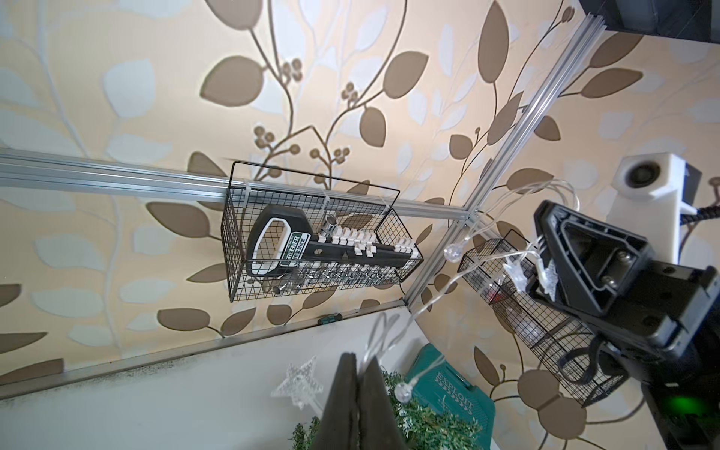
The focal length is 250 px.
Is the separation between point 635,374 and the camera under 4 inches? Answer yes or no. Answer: No
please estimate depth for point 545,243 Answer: 8.5 inches
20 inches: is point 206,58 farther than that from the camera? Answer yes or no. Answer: No
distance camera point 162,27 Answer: 12.4 inches
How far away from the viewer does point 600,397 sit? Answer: 19.9 inches
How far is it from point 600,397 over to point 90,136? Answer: 38.5 inches
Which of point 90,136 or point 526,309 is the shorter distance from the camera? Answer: Point 90,136
